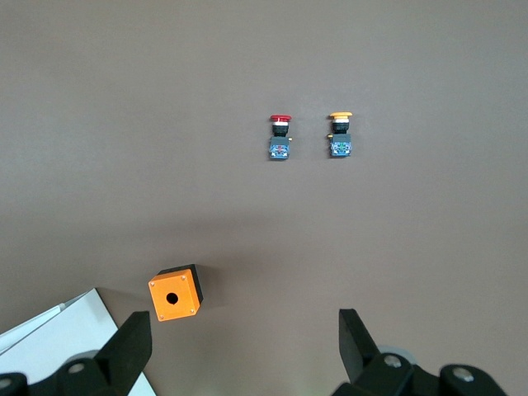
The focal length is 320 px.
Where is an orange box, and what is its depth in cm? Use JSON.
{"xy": [175, 288], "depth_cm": 57.1}
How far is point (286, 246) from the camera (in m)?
0.62
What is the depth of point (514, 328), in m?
0.62
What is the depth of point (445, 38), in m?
0.56
